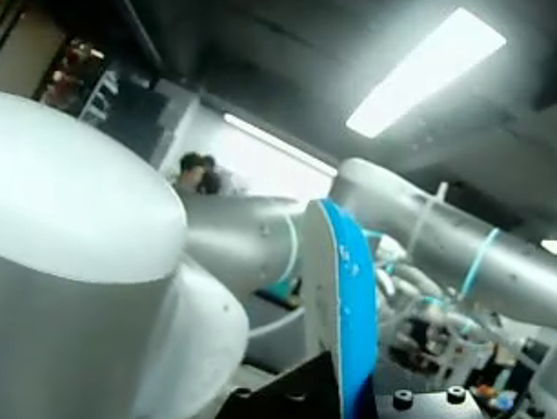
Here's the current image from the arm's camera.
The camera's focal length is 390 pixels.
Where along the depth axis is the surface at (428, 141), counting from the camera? 3545 mm
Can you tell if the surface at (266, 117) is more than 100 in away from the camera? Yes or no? yes
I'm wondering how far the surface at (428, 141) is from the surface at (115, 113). 2830 mm
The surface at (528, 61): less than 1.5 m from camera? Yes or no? no
